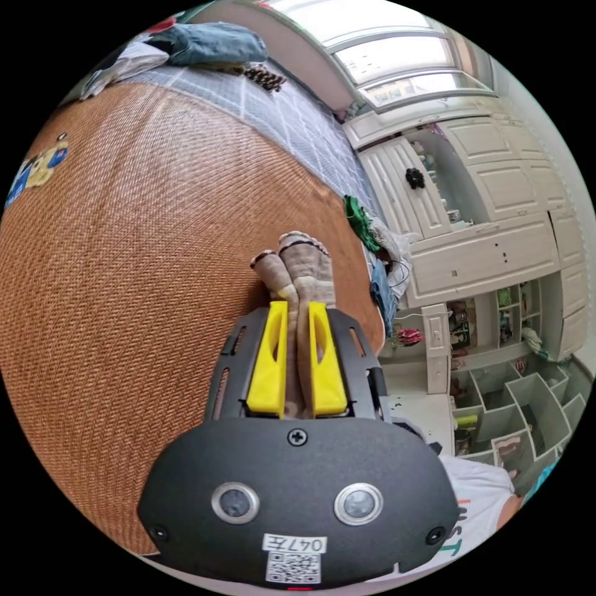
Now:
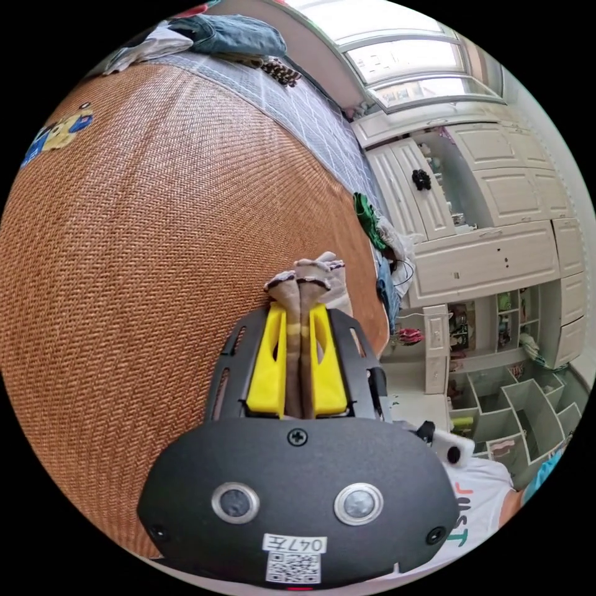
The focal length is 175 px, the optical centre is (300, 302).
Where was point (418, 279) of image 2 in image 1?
[415, 279]
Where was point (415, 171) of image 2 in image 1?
[408, 170]
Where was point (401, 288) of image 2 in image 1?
[398, 289]
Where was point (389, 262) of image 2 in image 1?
[384, 263]
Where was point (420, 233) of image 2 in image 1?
[416, 232]
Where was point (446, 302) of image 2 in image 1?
[444, 301]
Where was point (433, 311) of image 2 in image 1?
[431, 310]
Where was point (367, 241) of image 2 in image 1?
[359, 244]
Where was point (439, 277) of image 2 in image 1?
[435, 274]
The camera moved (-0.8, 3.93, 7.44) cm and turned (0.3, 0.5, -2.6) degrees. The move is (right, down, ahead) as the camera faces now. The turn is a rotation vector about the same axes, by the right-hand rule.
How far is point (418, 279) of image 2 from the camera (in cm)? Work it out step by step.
Same point in image 1: (415, 279)
Lens distortion: too large to triangulate
Depth ≈ 169.1 cm
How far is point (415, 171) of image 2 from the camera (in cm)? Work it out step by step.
Same point in image 1: (408, 170)
Lens distortion: too large to triangulate
Depth ≈ 144.5 cm
